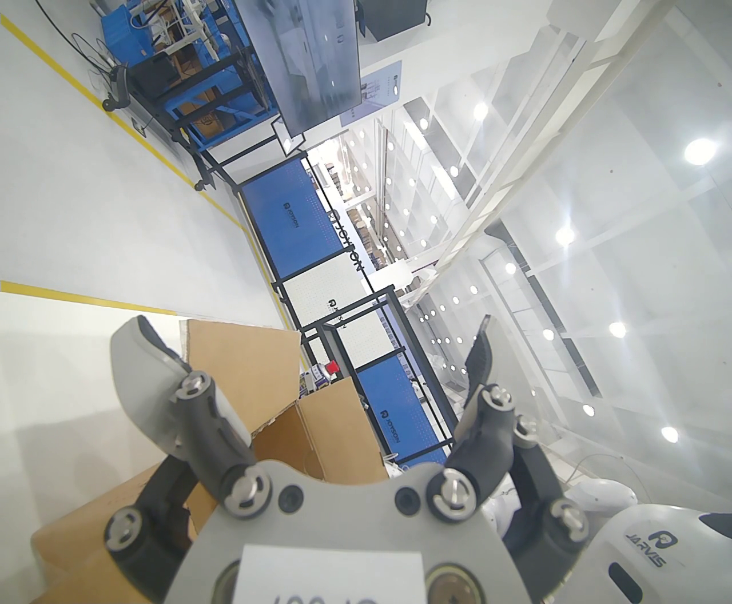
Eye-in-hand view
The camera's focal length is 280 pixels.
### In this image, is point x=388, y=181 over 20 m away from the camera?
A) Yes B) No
B)

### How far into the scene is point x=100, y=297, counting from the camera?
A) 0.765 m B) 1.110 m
B)

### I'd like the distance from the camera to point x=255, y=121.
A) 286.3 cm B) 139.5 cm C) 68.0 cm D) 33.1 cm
A)

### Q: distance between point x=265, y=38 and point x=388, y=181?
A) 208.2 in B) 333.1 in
A)

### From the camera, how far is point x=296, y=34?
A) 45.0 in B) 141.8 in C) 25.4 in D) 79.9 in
D)

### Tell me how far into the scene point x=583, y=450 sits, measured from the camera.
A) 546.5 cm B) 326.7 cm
A)

